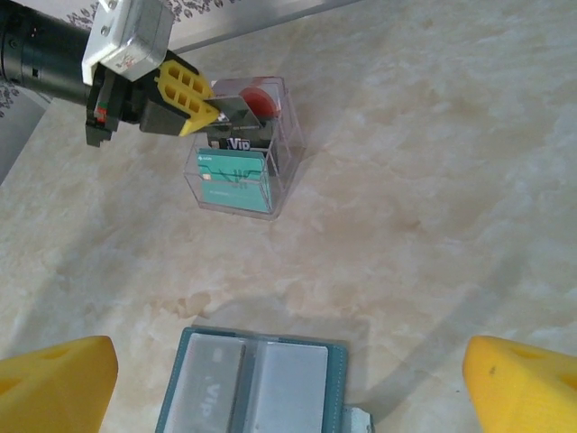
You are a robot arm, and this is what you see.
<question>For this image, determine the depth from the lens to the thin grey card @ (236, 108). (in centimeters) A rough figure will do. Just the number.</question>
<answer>31</answer>
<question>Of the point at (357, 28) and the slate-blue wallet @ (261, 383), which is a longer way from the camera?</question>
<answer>point at (357, 28)</answer>
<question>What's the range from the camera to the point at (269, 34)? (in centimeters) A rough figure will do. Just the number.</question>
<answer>53</answer>
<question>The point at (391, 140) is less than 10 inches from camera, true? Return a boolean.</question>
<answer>false</answer>
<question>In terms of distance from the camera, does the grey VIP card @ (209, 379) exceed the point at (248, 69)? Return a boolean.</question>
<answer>false</answer>
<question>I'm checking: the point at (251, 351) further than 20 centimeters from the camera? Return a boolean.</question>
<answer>true</answer>
